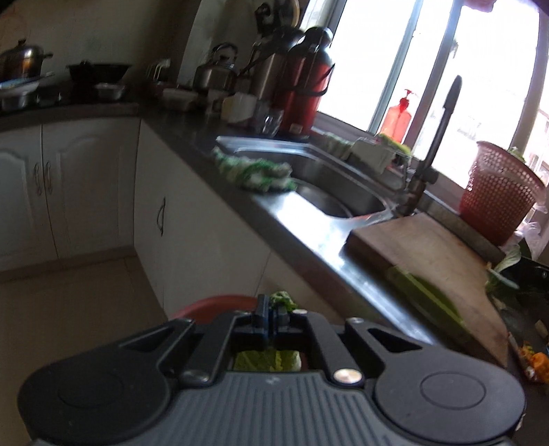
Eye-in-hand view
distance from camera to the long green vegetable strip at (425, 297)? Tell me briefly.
Depth: 241 mm.
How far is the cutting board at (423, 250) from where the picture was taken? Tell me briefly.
346 mm or so.
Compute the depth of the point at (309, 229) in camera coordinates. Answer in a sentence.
It's roughly 326 mm from the lens.
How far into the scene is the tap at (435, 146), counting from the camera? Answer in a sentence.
I'd estimate 490 mm.
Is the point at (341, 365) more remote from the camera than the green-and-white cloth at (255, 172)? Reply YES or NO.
NO
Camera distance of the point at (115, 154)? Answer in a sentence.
The point at (115, 154) sits about 825 mm away.
